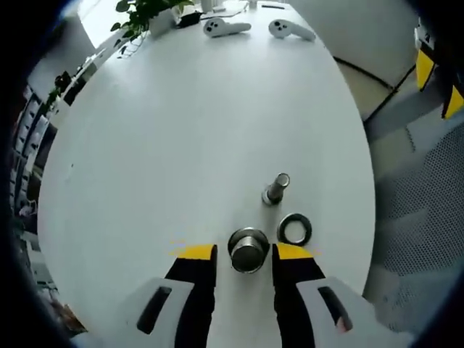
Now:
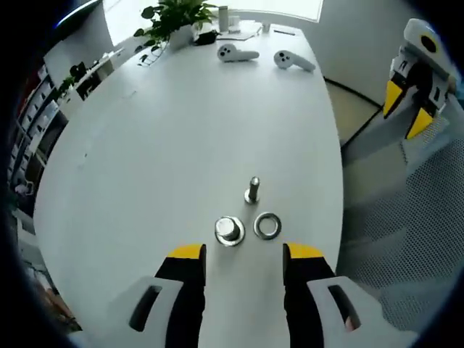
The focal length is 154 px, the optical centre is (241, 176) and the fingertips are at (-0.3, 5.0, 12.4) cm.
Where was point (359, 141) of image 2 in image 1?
[382, 116]
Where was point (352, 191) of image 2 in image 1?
[380, 170]
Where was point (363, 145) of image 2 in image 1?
[387, 120]
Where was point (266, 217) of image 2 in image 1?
[292, 219]
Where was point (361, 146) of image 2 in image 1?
[384, 122]
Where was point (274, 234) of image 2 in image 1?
[303, 240]
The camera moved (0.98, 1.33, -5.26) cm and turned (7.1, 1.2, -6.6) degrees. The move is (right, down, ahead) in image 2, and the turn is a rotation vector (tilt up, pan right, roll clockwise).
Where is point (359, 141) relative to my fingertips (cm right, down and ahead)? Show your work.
Match in image 1: (382, 116)
Lens distortion: too large to triangulate
Depth ≈ 20.7 cm
Right of the camera ≈ 21.0 cm
Down from the camera ≈ -6.3 cm
From the fingertips = (right, down, depth) - fingertips = (21.0, -6.3, 20.7) - (-0.3, 5.0, 12.4) = (21.3, -11.3, 8.3) cm
Between the fingers? no
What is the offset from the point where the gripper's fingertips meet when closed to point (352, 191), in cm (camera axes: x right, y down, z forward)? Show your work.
Match in image 1: (380, 170)
Lens distortion: too large to triangulate
Depth ≈ 21.6 cm
Right of the camera ≈ 19.4 cm
Down from the camera ≈ 2.5 cm
From the fingertips = (right, down, depth) - fingertips = (19.4, 2.5, 21.6) - (-0.3, 5.0, 12.4) = (19.7, -2.5, 9.2) cm
Between the fingers? no
